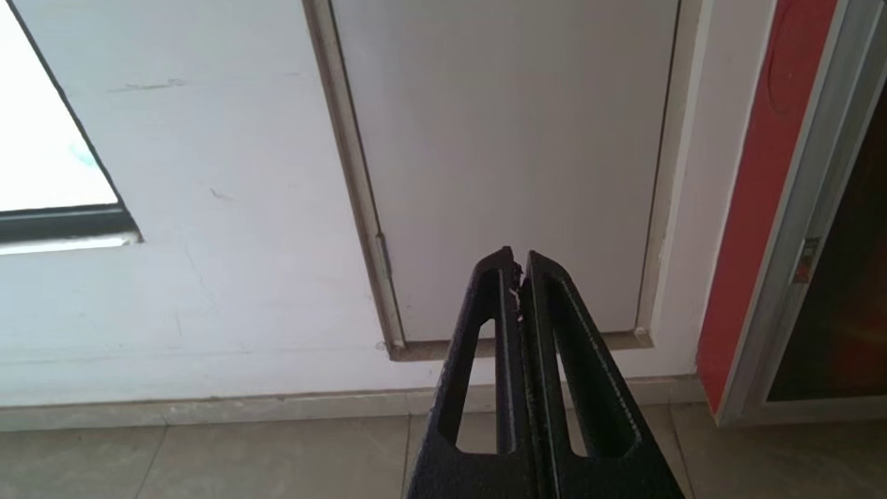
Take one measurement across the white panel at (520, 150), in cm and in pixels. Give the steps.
Real span ~ 50.4 cm
Endpoints: (359, 150), (659, 150)
Apparent span = 659 - 359 = 300 px
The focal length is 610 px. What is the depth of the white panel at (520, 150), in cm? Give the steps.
Distance from the camera = focal length * real span / apparent span = 610 * 50.4 / 300 = 102.5 cm
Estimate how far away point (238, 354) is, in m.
1.340
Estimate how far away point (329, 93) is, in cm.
95.1
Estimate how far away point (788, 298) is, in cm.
94.6
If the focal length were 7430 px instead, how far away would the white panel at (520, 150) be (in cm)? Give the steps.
Distance from the camera = focal length * real span / apparent span = 7430 * 50.4 / 300 = 1248.2 cm
